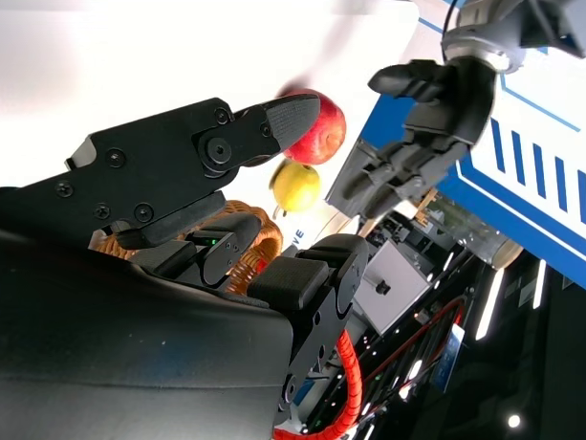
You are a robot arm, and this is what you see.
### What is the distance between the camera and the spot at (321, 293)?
It's 111 millimeters away.

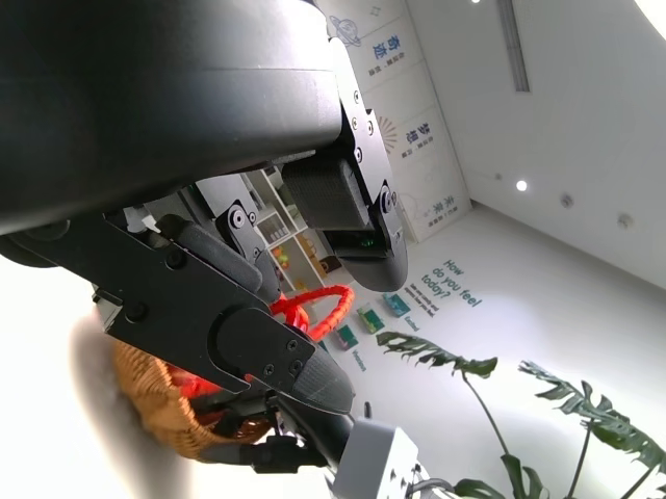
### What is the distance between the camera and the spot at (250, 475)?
It's 505 millimeters away.

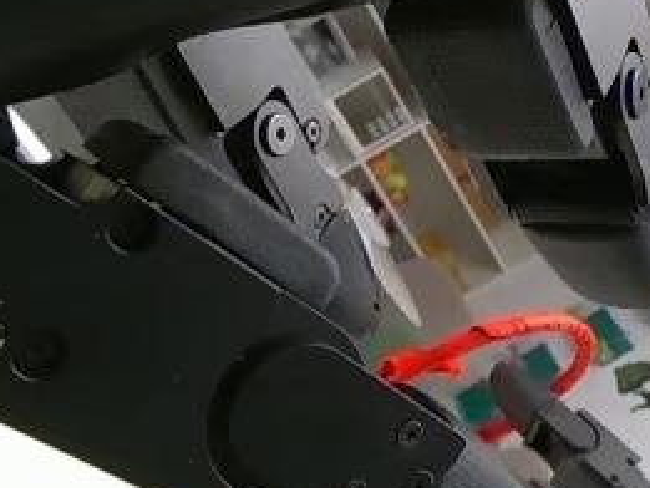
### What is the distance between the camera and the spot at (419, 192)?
It's 4379 millimeters away.

